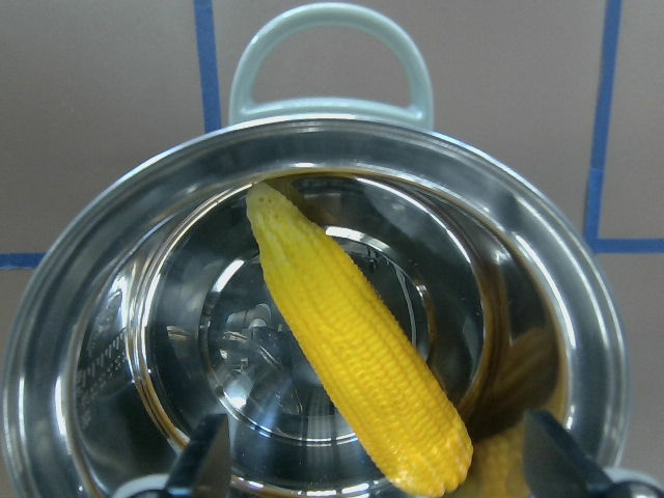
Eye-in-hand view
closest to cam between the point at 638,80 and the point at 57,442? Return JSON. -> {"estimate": "point at 57,442"}
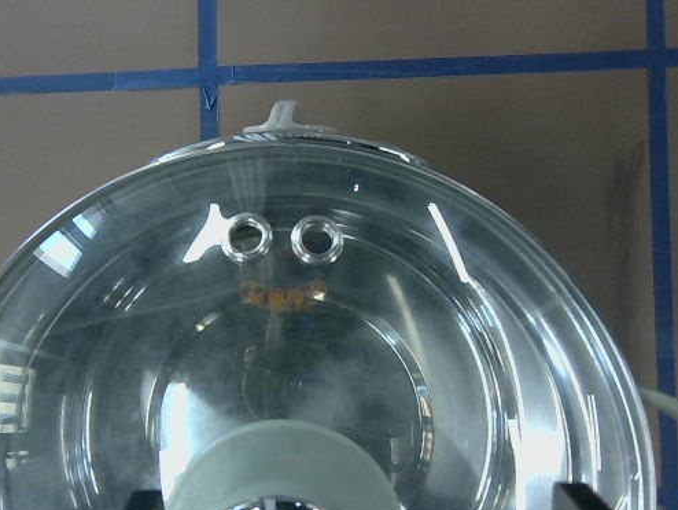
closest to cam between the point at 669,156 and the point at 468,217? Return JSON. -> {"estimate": "point at 468,217"}
